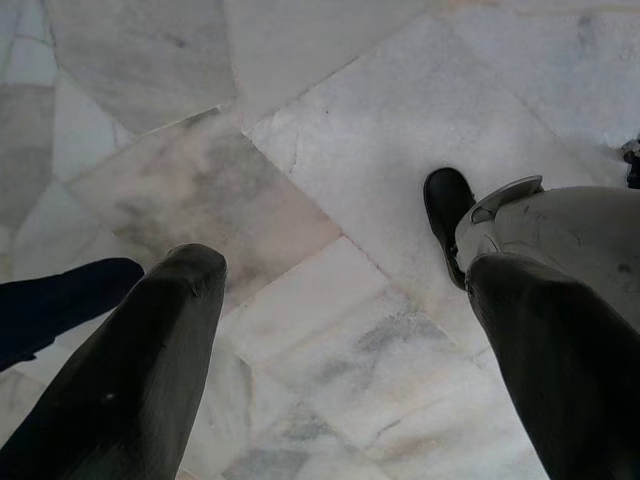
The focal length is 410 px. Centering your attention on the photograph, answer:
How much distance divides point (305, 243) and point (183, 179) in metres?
0.234

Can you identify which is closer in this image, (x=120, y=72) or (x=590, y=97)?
(x=590, y=97)

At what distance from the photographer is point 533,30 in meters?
0.555

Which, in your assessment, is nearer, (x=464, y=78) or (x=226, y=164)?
(x=464, y=78)

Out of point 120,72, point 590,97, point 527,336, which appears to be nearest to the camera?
point 527,336

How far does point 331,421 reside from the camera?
72.7 cm

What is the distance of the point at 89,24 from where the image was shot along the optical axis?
66.0 cm

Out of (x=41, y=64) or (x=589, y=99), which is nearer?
(x=589, y=99)

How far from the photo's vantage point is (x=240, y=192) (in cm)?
66.6

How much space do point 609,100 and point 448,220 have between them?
0.276m

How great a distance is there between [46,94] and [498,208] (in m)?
0.755

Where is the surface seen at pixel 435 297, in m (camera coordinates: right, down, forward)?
(0.182, 0.095, 0.647)

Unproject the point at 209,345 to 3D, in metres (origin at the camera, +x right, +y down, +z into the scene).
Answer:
(-0.025, 0.024, 0.090)

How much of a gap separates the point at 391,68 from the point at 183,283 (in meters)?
0.591

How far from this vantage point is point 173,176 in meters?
0.683

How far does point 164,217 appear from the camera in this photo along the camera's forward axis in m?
0.702

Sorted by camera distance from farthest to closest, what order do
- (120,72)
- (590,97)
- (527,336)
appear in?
(120,72), (590,97), (527,336)

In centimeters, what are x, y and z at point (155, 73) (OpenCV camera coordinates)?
(-27.1, -26.9, 65.4)

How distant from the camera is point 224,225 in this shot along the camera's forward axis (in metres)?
0.683

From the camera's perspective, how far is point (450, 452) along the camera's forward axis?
0.703m

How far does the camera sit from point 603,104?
56.0 cm

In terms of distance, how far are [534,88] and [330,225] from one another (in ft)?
1.171

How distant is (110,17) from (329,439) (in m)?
0.816
